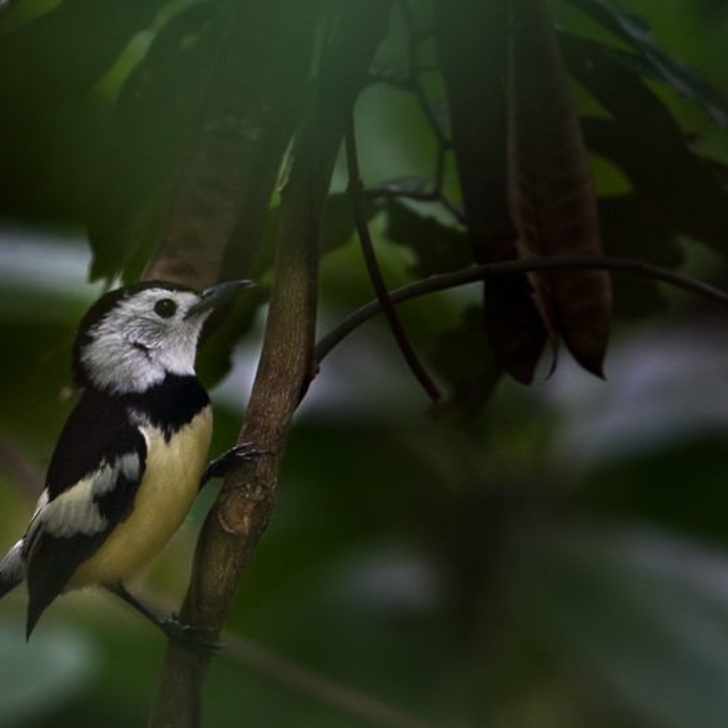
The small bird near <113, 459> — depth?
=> In camera coordinates, the small bird near <113, 459> has a depth of 52.1 cm.
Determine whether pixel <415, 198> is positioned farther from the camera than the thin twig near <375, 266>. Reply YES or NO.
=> YES.
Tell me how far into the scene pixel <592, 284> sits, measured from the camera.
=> Relative to the camera, pixel <592, 284> sits at a depth of 57.7 cm.
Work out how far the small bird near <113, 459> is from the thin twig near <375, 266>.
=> Taking depth into account, the small bird near <113, 459> and the thin twig near <375, 266> are 8.1 cm apart.
